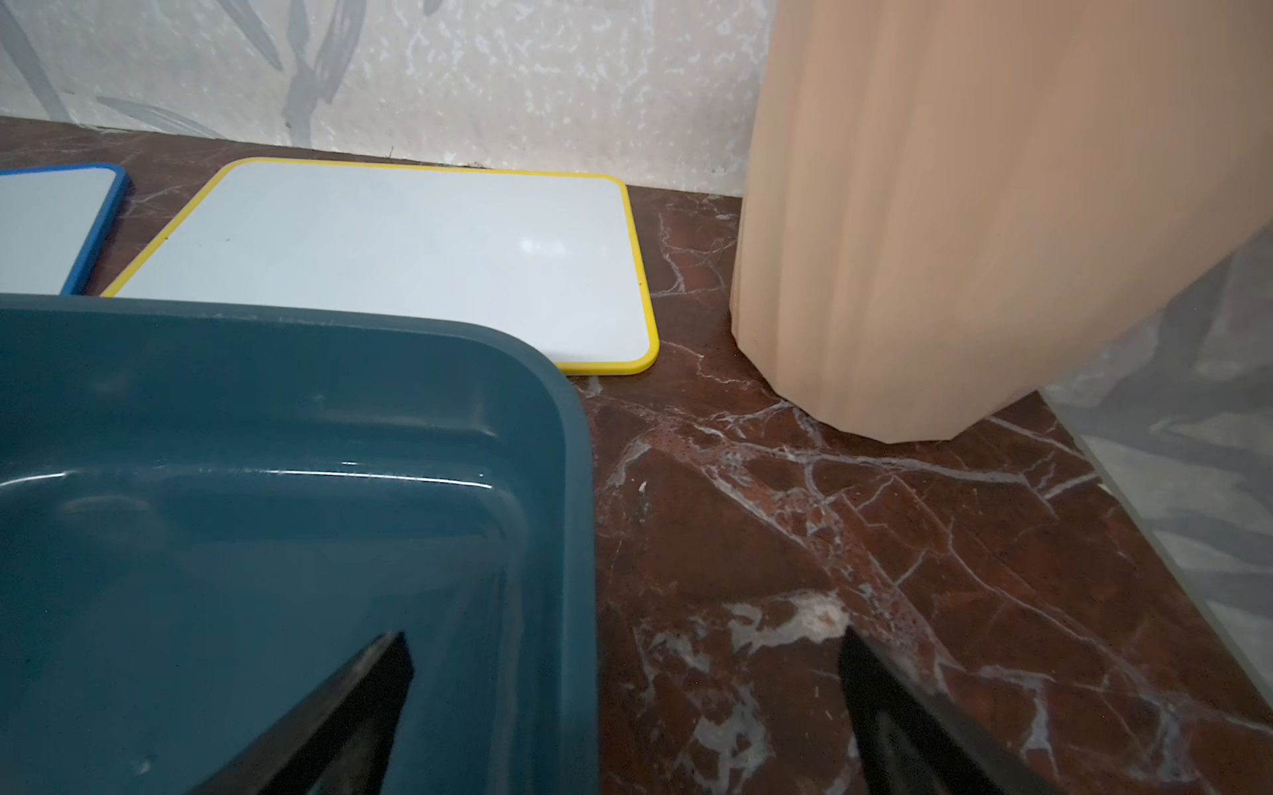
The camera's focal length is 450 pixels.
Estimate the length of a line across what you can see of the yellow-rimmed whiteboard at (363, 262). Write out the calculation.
True span: about 30.3 cm
Edge pixels: (144, 250), (644, 278)
Apparent span = sqrt((644 - 144)^2 + (278 - 250)^2) = 501 px
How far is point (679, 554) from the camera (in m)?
0.190
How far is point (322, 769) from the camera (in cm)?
6.9
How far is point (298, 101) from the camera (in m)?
0.384
